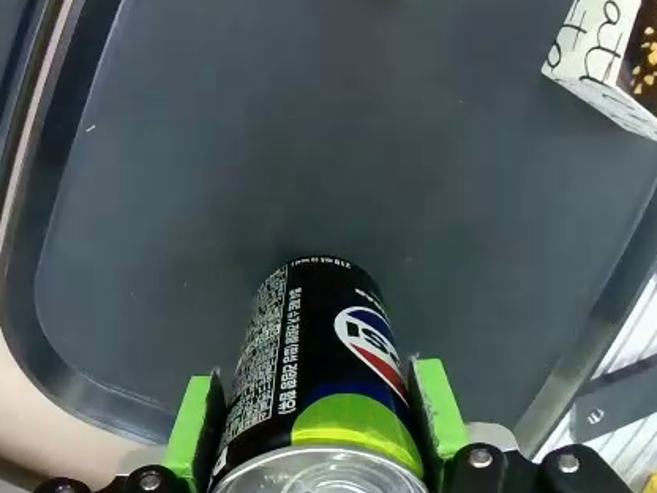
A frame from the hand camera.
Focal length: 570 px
What distance separates the Pepsi-logo can at <319, 391> from the surface at <174, 225>, in inches?
4.8in

What distance separates the surface at <371, 380> from the camera, in inches?
5.0in

Pick the nearer of the surface at <600, 147> and the Pepsi-logo can at <319, 391>.
The Pepsi-logo can at <319, 391>

please estimate depth for the surface at <244, 100>
(in inches)
8.0in

The surface at <466, 92> further away than the surface at <629, 108>? Answer yes or no.
Yes

Is the surface at <161, 286> less than 5.9in out from the lens? Answer yes or no.
No

